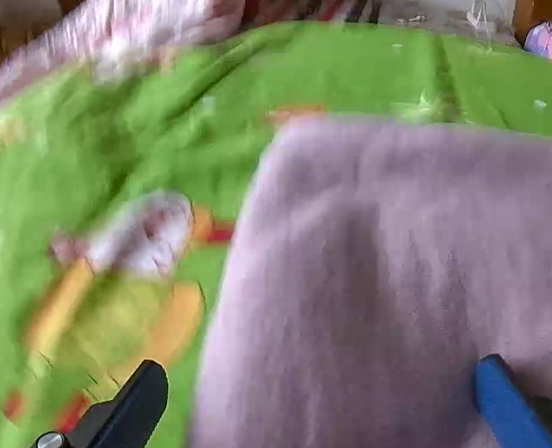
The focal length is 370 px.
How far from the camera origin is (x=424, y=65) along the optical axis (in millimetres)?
316

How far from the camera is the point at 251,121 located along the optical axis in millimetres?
261

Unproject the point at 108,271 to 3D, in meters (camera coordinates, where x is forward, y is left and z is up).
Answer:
(0.179, 0.088, -0.023)

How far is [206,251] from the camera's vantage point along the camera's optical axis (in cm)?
18.2

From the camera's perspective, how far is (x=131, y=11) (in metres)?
0.997

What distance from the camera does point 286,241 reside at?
140mm

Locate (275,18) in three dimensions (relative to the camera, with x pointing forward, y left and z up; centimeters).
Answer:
(108.4, 1.9, 67.2)

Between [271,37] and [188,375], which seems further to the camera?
[271,37]

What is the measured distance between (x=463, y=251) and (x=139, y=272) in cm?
15.0

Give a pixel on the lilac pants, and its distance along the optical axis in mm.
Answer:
(443, 285), 122 mm

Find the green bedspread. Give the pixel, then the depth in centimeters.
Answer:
[20,177], 24.6 centimeters

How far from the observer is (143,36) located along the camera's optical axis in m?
0.829

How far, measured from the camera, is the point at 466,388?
0.098 m

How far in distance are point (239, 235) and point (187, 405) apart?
72 millimetres

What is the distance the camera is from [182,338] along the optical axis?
0.149m

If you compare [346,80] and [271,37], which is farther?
[271,37]

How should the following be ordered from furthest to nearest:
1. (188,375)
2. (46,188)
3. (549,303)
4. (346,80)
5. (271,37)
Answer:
1. (271,37)
2. (346,80)
3. (46,188)
4. (188,375)
5. (549,303)

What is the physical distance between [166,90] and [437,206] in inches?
9.89

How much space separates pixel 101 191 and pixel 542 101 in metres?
0.368
